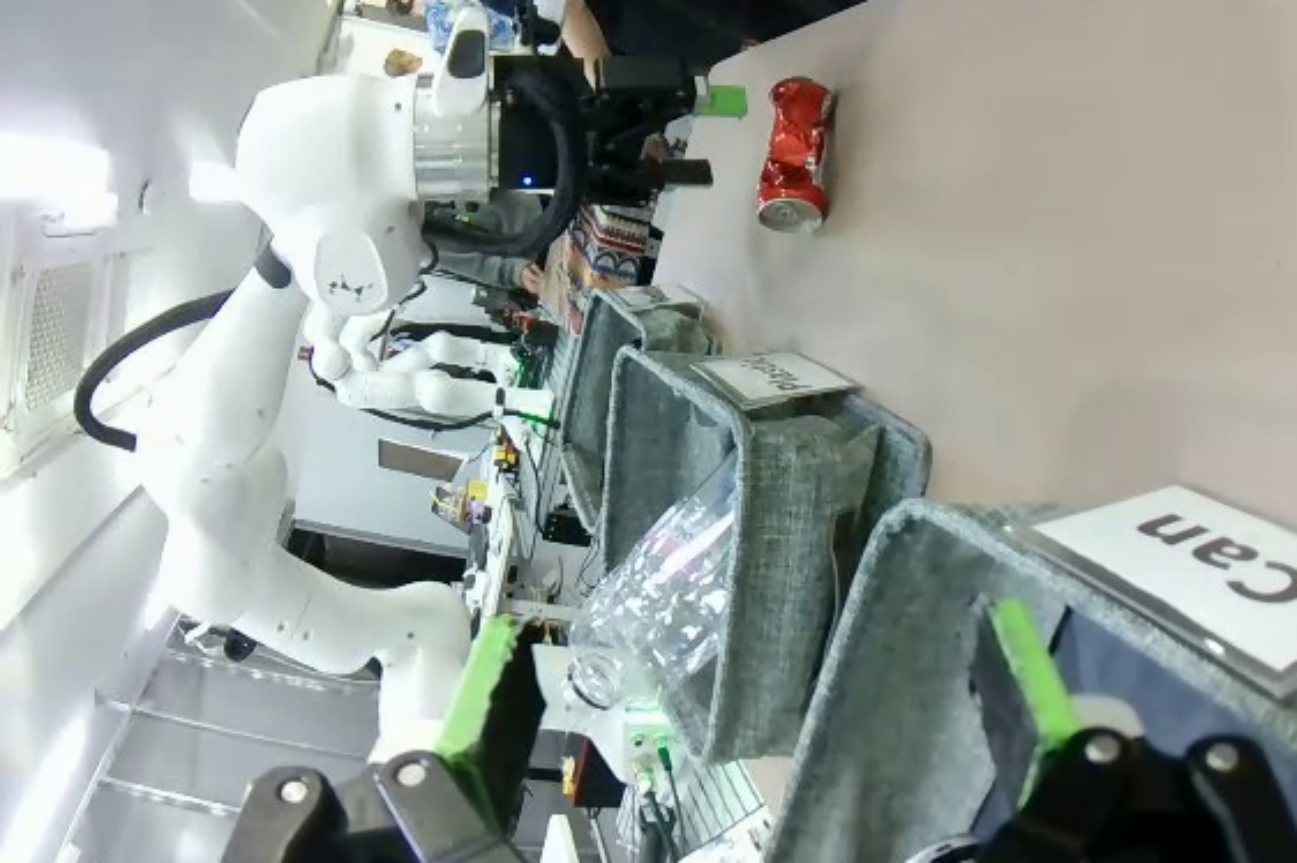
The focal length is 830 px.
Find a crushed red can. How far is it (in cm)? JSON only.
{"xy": [792, 192], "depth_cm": 62.1}
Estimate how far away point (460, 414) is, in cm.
236.0
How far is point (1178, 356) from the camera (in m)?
0.304
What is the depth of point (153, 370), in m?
3.378
